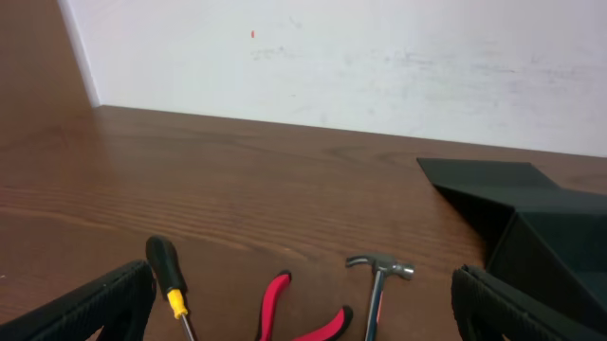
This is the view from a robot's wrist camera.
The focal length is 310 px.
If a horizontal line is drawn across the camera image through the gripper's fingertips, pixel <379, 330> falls below it.
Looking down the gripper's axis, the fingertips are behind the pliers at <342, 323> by 10 cm.
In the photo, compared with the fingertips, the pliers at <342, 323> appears lower.
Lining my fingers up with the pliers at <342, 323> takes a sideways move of 3 cm right.
